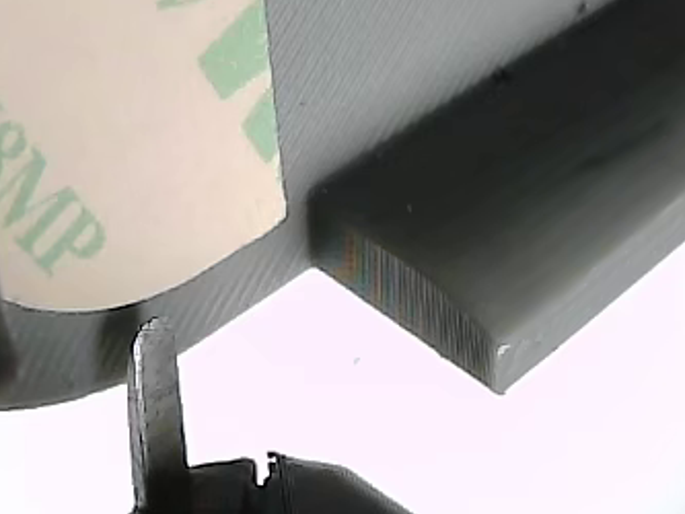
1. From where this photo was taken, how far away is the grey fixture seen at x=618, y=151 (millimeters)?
Depth: 124 mm.
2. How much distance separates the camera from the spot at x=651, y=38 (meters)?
I'd say 0.135 m.
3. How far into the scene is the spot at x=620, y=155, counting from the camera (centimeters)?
It's 12.3 cm away.
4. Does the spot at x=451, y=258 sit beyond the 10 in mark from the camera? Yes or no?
No
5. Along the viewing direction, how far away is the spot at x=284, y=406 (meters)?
About 0.233 m from the camera.
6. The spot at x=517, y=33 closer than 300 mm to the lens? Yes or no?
Yes
